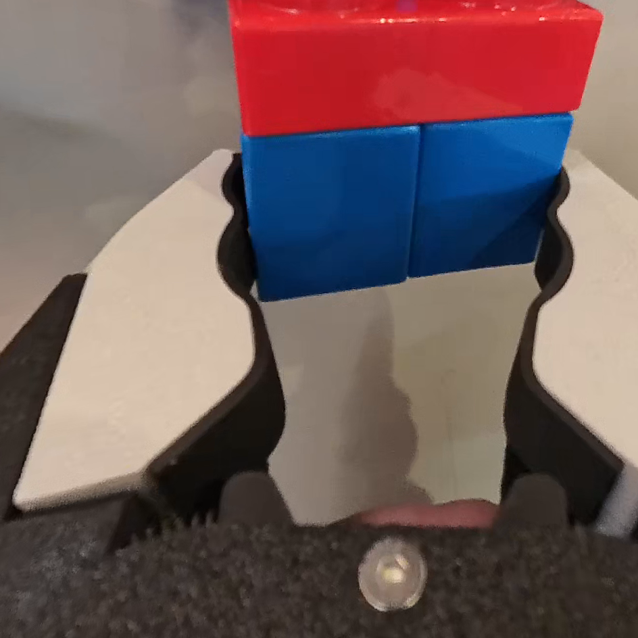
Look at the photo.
Of the spot at pixel <292, 361> and the spot at pixel <399, 52>, the more distant from the viewpoint is the spot at pixel <292, 361>.
In this image, the depth of the spot at pixel <335, 352> is roughly 214 mm.
When the spot at pixel <463, 99> and the spot at pixel <177, 67> are compared by distance to the camera, the closer is the spot at pixel <463, 99>.
